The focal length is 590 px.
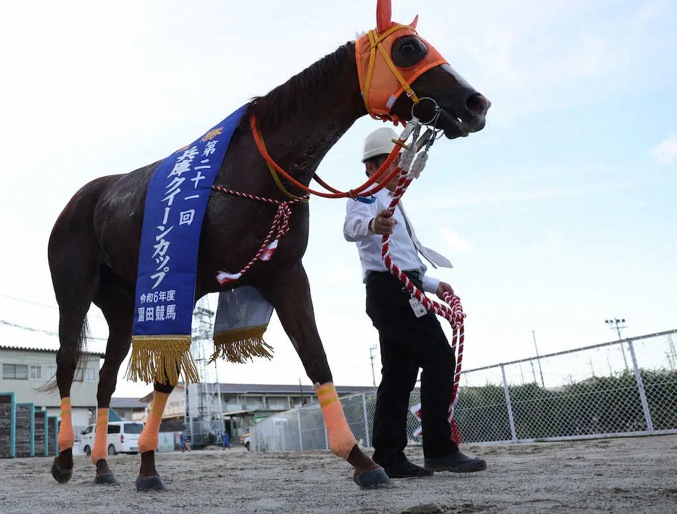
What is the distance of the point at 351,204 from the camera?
3452mm

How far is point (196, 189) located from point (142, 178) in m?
0.71

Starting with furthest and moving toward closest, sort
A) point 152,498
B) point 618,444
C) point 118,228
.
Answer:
point 618,444 → point 118,228 → point 152,498

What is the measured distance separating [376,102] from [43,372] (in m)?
40.1

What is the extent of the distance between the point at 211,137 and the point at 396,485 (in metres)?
2.00

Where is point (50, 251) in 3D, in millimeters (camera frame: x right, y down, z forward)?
(-2062, -40, 4193)

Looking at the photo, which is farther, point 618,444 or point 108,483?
point 618,444

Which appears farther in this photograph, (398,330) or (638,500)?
(398,330)

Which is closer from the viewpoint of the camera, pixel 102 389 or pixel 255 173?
pixel 255 173

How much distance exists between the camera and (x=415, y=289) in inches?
126

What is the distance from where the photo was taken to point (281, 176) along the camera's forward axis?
289cm

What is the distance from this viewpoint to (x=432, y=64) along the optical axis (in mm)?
2783

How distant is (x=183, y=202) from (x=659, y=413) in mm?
7033

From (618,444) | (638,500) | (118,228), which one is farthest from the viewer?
(618,444)

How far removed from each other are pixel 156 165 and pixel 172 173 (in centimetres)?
47

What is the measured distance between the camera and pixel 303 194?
9.59 ft

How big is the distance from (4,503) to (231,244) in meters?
1.48

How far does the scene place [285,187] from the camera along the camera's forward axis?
9.51ft

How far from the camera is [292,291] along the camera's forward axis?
2994mm

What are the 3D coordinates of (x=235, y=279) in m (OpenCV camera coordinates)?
(-0.51, 0.11, 2.93)

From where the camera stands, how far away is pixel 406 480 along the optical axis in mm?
3039

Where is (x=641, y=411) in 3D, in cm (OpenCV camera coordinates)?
(391, 199, 769)

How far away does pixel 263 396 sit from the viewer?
190ft
